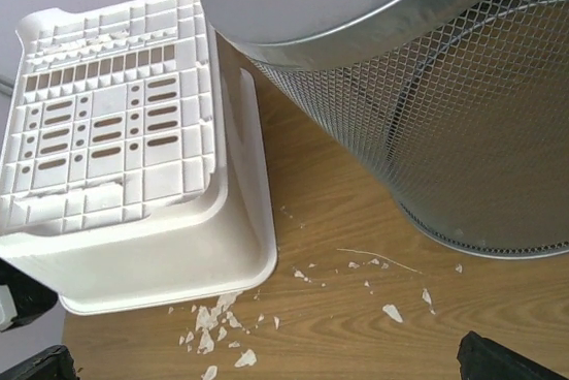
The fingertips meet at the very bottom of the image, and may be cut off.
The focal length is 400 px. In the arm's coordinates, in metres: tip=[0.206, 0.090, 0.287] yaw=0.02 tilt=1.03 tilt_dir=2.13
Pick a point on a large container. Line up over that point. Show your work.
Large container: pixel (132, 202)
Where the gripper would land: (515, 373)
Offset right in the image ≈ -0.240 m
Offset up in the image ≈ 0.146 m
Image right, in the arm's axes = (cos(yaw), sin(yaw)) = (cos(0.02), sin(0.02)) = (1.000, 0.020)
Image up, in the arm's axes = (-sin(yaw), cos(yaw)) = (-0.020, 1.000)
Move = offset right * image right + offset up * image up = -0.240 * (1.000, 0.020) + 0.146 * (-0.020, 1.000) = (-0.243, 0.141) m
Target = tip + move = (0.206, 0.090) + (-0.243, 0.141) = (-0.037, 0.231) m
Distance to move = sqrt((-0.243)^2 + 0.141^2) = 0.281 m
Lined up already (within 0.02 m)? 0.281 >= 0.02, so no
